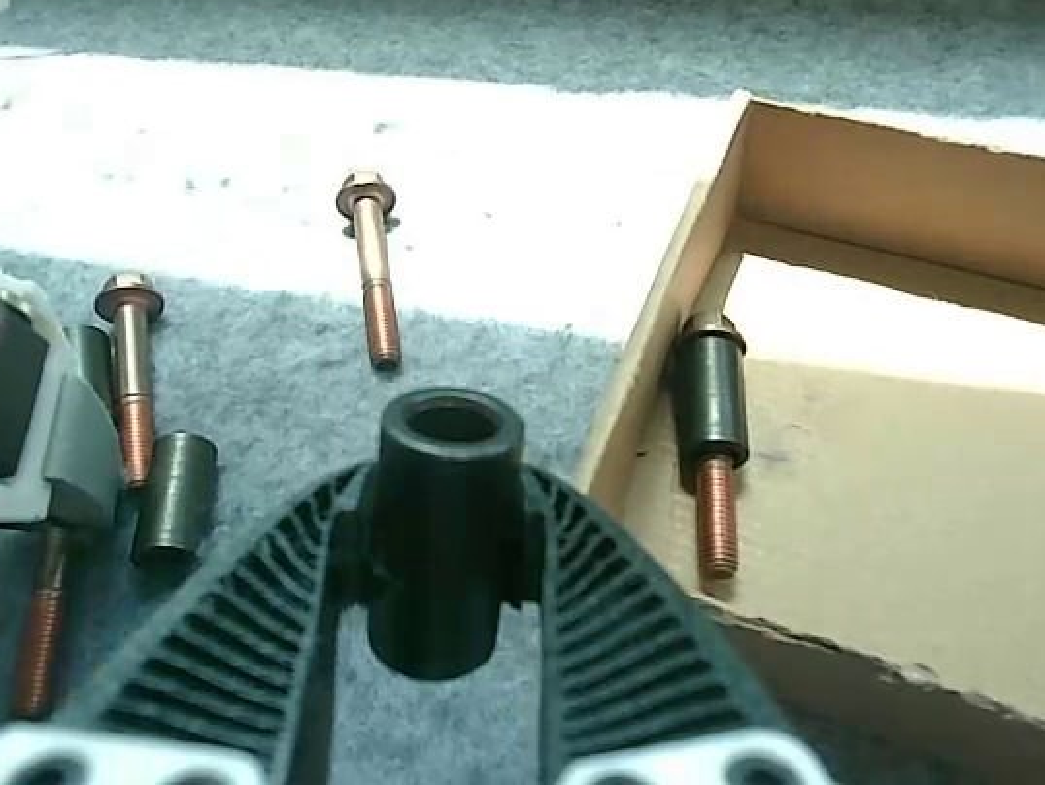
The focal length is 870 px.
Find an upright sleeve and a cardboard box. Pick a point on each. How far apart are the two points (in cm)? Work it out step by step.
Upright sleeve: pixel (453, 554), depth ≈ 10.7 cm
Cardboard box: pixel (894, 195), depth ≈ 26.5 cm
Gap across the image ≈ 14.3 cm
Depth gap = 26.5 - 10.7 = 15.8 cm
Distance = √(gap across the image² + depth gap²) = √(14.3² + 15.8²) = 21.3 cm
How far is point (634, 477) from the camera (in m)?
0.239
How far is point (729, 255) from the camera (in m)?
0.285
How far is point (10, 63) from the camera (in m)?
0.379
